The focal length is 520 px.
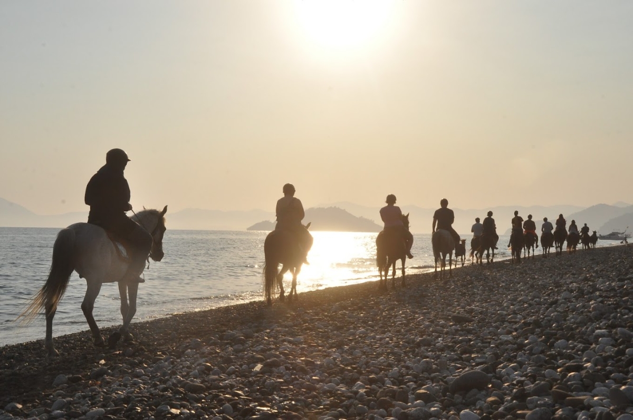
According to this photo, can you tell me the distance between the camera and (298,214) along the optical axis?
13.6 m

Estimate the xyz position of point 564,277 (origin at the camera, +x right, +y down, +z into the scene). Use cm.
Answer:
(787, 216, 1662)

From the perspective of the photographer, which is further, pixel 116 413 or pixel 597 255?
pixel 597 255

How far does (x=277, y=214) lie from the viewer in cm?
1348

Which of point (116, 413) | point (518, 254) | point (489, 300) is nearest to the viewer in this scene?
point (116, 413)

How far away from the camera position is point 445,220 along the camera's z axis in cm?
1928

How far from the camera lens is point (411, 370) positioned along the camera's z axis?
6609 mm

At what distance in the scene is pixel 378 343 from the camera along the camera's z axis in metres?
8.25

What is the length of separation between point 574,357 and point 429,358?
1801 mm

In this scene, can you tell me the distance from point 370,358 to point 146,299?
15.7m

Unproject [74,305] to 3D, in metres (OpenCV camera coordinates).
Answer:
(-8.76, 3.46, 18.94)

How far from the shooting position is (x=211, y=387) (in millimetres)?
6371

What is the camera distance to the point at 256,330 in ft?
33.3

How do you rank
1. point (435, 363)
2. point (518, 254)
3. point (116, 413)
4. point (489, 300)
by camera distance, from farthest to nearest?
point (518, 254) → point (489, 300) → point (435, 363) → point (116, 413)

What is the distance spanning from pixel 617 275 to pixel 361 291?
7978 millimetres

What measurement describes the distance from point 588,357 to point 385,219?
35.4 ft

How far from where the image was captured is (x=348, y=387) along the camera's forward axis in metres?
6.20

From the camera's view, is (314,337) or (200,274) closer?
(314,337)

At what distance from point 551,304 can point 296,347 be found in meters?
5.25

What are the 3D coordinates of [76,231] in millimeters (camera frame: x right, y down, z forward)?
(-3736, 328, 8133)

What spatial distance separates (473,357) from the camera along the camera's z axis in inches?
272

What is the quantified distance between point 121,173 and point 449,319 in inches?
258
